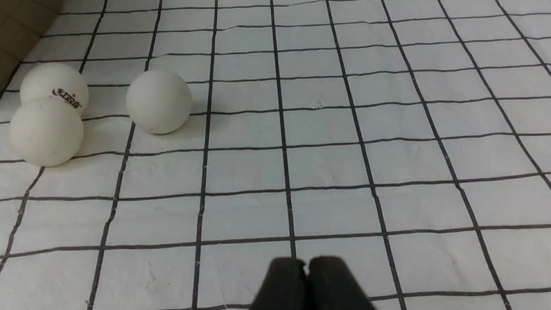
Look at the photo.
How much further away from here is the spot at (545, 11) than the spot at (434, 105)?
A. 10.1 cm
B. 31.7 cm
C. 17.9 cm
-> A
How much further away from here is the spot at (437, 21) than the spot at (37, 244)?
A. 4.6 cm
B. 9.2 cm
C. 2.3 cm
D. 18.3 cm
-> D
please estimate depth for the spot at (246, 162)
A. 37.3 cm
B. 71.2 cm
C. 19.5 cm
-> A
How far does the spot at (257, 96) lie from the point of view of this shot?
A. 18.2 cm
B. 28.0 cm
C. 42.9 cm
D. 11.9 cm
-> C
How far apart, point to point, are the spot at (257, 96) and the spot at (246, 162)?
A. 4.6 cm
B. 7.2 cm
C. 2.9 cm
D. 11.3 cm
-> B
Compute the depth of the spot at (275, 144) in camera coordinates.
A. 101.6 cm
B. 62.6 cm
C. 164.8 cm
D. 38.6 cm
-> D
